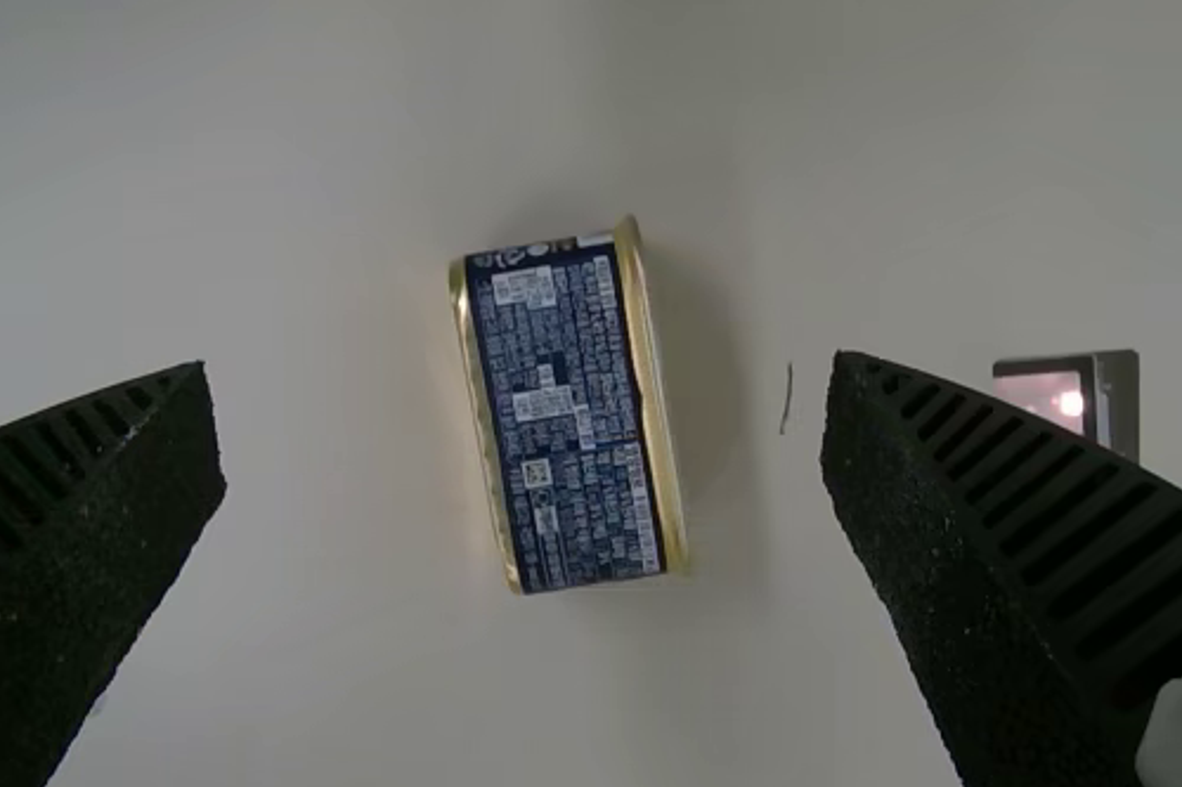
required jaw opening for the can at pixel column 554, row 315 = 4.9 centimetres
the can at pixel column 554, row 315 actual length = 9.0 centimetres
